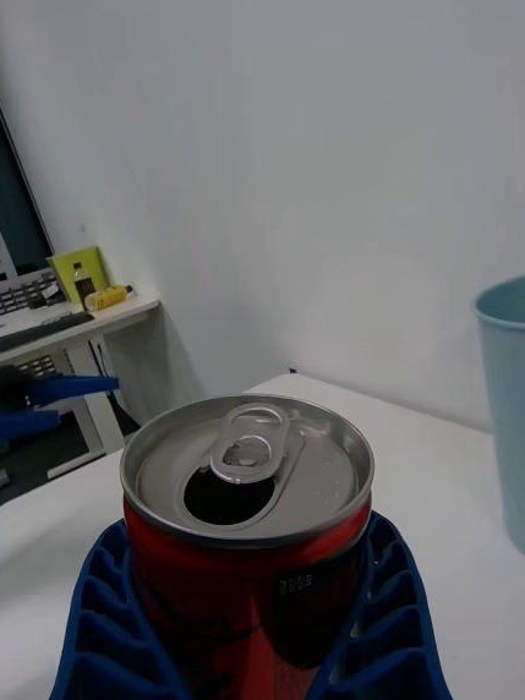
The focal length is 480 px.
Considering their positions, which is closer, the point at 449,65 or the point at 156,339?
the point at 449,65

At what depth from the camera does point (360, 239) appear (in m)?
0.708

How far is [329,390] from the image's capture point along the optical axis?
33.63 inches

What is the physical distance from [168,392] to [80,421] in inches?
35.09

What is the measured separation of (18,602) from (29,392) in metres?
0.249

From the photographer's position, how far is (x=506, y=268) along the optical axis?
0.532m

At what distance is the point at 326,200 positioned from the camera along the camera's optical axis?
740mm

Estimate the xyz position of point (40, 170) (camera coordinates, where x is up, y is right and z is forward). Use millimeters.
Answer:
(973, -1201, 2576)

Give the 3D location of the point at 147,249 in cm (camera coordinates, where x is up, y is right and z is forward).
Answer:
(32.4, -36.9, 154.2)

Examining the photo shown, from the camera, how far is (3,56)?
7.543 ft

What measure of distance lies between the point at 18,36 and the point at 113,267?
0.994 m

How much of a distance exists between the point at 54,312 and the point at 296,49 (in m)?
1.692

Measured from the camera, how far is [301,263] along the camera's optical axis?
85.7cm

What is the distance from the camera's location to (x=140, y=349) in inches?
84.02

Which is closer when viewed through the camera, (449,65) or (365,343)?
(449,65)

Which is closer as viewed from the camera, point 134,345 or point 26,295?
point 134,345

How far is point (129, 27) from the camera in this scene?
1.087 metres

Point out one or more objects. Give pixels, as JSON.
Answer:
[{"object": "keyboard", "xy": [12, 301]}]
